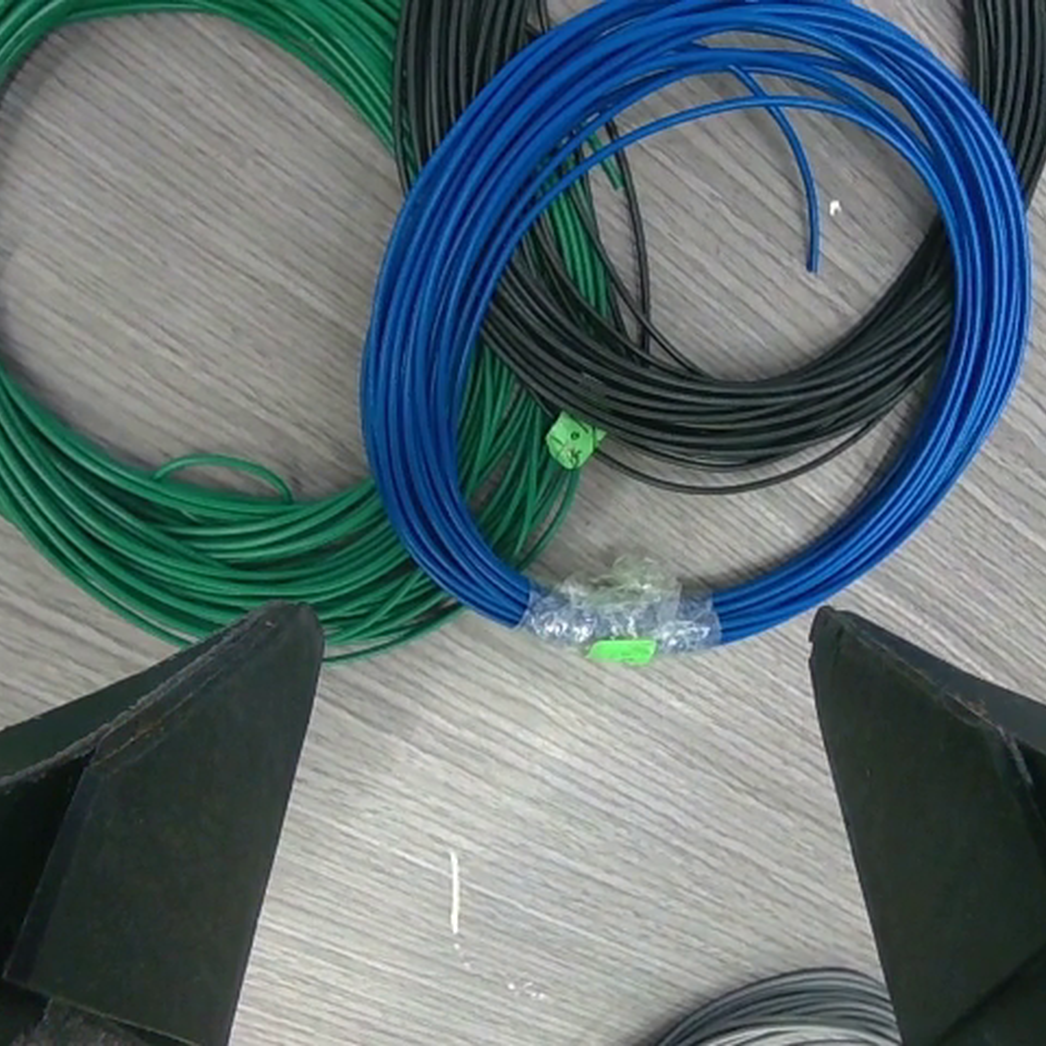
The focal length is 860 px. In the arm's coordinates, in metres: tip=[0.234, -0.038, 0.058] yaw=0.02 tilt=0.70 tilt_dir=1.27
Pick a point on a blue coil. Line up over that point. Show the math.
Blue coil: pixel (508, 157)
Going straight down, the gripper lands at: (525, 583)
Error right in the picture ≈ -0.004 m
Error up in the picture ≈ 0.082 m
Picture right, in the arm's axes = (cos(yaw), sin(yaw)) = (cos(0.02), sin(0.02)) = (1.000, 0.020)
Picture up, in the arm's axes = (-sin(yaw), cos(yaw)) = (-0.020, 1.000)
Move = error right · picture right + error up · picture up = -0.004 · (1.000, 0.020) + 0.082 · (-0.020, 1.000) = (-0.006, 0.082) m
Goal = tip + move = (0.234, -0.038) + (-0.006, 0.082) = (0.228, 0.044) m
Distance to move = √((-0.006)² + 0.082²) = 0.082 m
Lined up before the move (within 0.02 m)? 0.082 ≥ 0.02, so no
